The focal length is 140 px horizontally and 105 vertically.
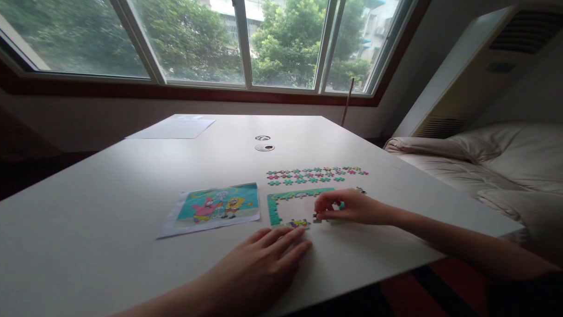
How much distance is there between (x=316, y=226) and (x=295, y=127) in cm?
73.2

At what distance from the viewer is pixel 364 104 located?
1683mm

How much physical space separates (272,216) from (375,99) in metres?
2.19

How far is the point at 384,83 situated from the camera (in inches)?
61.21

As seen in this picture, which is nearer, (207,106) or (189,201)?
(189,201)

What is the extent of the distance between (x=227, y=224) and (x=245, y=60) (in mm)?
1579

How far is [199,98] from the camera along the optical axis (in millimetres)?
1574

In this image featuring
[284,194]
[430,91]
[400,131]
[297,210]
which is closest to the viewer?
[297,210]

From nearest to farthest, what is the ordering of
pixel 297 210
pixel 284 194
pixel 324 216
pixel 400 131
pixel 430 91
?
1. pixel 324 216
2. pixel 297 210
3. pixel 284 194
4. pixel 430 91
5. pixel 400 131

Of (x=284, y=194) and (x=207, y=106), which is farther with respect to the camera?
(x=207, y=106)

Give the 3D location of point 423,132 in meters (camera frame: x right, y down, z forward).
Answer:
(1.571, -0.385, 1.396)

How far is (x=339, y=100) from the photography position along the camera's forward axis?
5.174ft

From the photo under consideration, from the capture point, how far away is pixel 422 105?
1.31 meters

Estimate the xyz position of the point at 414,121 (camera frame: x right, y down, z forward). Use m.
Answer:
(1.452, -0.540, 1.388)

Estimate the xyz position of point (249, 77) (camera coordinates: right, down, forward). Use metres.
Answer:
(-0.282, -0.976, 1.313)

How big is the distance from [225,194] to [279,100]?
5.183 feet

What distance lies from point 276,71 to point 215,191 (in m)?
9.90

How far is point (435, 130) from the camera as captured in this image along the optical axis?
52.37 inches

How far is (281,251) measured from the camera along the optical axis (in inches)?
7.04

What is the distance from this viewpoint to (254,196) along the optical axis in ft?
1.00

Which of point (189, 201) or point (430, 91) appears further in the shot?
point (430, 91)

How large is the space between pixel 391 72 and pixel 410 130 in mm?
917

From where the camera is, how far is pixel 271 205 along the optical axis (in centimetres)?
28.2
